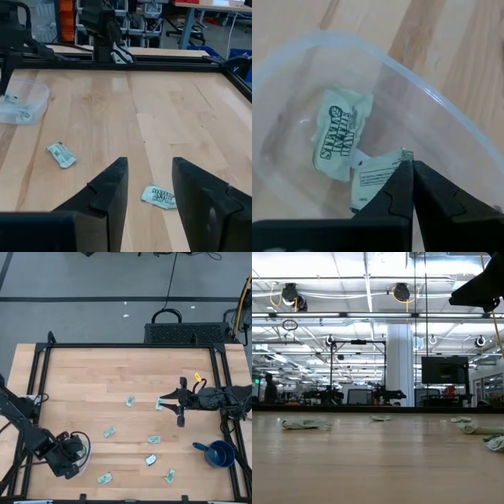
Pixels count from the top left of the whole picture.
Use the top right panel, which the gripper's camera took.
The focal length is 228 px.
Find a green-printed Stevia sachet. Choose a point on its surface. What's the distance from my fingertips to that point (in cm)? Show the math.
Where the fingertips would meet: pixel (410, 168), depth ≈ 11.0 cm
Green-printed Stevia sachet: pixel (341, 131), depth ≈ 13.6 cm
Forward = object depth − fingertip depth = 13.6 − 11.0 = 2.6 cm
Right of the fingertips ≈ -3.9 cm
Down from the fingertips ≈ -1.7 cm
Distance = √(forward² + right² + down²) = √(2.6² + (-3.9)² + (-1.7)²) = 5.0 cm
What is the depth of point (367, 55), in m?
0.149
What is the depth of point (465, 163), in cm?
16.6
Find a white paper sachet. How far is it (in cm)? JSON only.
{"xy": [376, 183], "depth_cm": 11.9}
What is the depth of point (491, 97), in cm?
17.3
